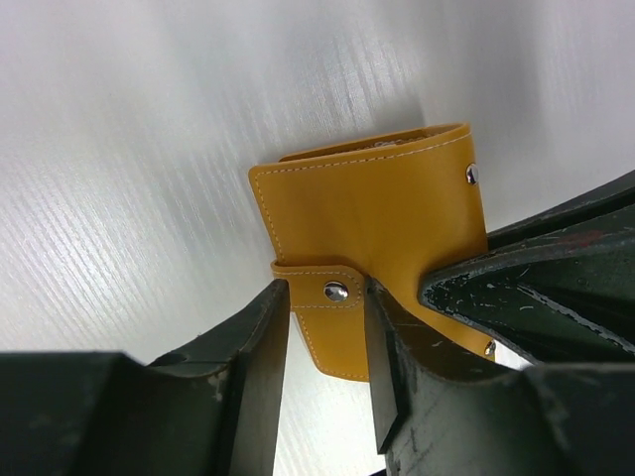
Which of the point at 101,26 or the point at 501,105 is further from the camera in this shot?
the point at 501,105

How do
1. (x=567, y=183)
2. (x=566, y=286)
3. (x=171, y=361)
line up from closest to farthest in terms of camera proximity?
1. (x=171, y=361)
2. (x=566, y=286)
3. (x=567, y=183)

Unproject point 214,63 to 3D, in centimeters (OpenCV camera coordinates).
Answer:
(-3.9, -6.3, 14.0)

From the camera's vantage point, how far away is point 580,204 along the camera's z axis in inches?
4.60

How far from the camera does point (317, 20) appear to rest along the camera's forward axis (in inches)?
5.57

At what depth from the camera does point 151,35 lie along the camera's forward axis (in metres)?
0.134

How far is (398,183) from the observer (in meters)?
0.126

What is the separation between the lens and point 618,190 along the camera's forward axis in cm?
11.0

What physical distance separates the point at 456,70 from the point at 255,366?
0.454ft

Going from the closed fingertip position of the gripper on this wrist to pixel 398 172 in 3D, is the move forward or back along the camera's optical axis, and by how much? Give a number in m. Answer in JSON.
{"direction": "back", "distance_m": 0.025}

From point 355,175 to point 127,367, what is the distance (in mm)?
102

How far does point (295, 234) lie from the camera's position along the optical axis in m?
0.152

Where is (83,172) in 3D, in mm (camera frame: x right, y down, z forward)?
(-88, -25, 142)

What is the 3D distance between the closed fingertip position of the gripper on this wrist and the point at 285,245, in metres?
0.024

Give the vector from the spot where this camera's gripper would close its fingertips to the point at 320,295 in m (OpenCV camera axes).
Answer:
(-0.002, 0.004, 0.008)

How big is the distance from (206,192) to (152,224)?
0.082ft

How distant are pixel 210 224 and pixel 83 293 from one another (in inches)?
2.30

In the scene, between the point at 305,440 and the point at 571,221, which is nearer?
the point at 571,221

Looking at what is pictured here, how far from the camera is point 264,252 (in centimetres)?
16.4

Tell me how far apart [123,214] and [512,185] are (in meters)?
0.167

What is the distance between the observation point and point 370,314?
0.125 metres

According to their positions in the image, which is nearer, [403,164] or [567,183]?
[403,164]

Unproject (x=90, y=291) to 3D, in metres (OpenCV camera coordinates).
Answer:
(-0.094, 0.021, 0.155)

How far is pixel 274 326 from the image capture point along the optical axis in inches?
4.38

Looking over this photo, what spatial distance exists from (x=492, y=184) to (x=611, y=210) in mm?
66

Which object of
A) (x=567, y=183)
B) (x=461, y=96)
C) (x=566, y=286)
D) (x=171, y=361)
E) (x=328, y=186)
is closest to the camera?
(x=171, y=361)

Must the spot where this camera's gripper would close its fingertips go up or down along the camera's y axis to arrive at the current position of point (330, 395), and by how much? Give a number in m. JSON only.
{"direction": "down", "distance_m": 0.059}
